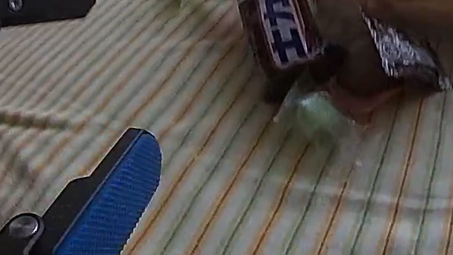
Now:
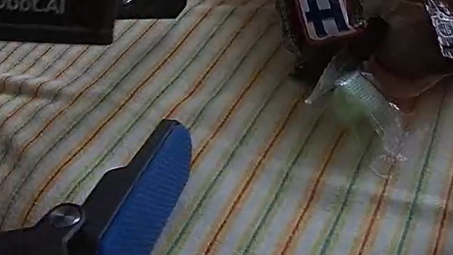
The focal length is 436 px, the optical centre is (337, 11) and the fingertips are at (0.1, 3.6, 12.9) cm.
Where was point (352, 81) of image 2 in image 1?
[313, 100]
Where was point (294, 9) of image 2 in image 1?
[262, 41]
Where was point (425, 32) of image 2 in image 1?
[374, 55]
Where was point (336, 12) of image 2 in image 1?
[297, 42]
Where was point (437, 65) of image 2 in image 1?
[390, 82]
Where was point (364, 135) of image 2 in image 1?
[326, 146]
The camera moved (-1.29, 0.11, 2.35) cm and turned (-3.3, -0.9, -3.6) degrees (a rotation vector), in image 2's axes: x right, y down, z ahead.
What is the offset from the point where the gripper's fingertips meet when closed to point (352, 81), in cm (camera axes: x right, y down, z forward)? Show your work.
Same point in image 1: (313, 100)
Lens distortion: small
With the camera's turn undone = (313, 100) rotated by (3.3, 0.9, 3.6) degrees = (315, 73)
Parallax in x = 315 − 352 = -37 px
Pixels from centre = 315 − 337 = -22 px
Depth = (focal length × move right − pixels from centre × move ahead) / parallax = (436 × (-1.29) − (-22) × 2.35) / (-37) = (-562.44 − (-51.7)) / (-37) = -510.74 / (-37) = 13.8 cm
Right of the camera = (x − centre x) × depth / focal length = (352 − 337) × 13.8 / 436 = 0.5 cm
Down from the camera = (y − centre y) × depth / focal length = (81 − 11) × 13.8 / 436 = 2.2 cm
Offset = (right, down, depth) − fingertips = (0.5, 2.2, 13.8) − (0.1, 3.6, 12.9) = (0.4, -1.4, 0.9) cm
If I closed now, would that point be between the fingertips? maybe
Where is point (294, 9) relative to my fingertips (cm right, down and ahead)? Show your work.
Same point in image 1: (262, 41)
Lens distortion: small
With the camera's turn undone = (262, 41) rotated by (3.3, 0.9, 3.6) degrees = (268, 11)
Parallax in x = 268 − 294 = -26 px
Pixels from centre = 268 − 337 = -69 px
Depth = (focal length × move right − pixels from centre × move ahead) / parallax = (436 × (-1.29) − (-69) × 2.35) / (-26) = (-562.44 − (-162.15)) / (-26) = -400.29 / (-26) = 15.4 cm
Right of the camera = (x − centre x) × depth / focal length = (294 − 337) × 15.4 / 436 = -1.5 cm
Down from the camera = (y − centre y) × depth / focal length = (9 − 11) × 15.4 / 436 = -0.1 cm
Offset = (right, down, depth) − fingertips = (-1.5, -0.1, 15.4) − (0.1, 3.6, 12.9) = (-1.6, -3.7, 2.5) cm
If I closed now, would that point be between the fingertips? no
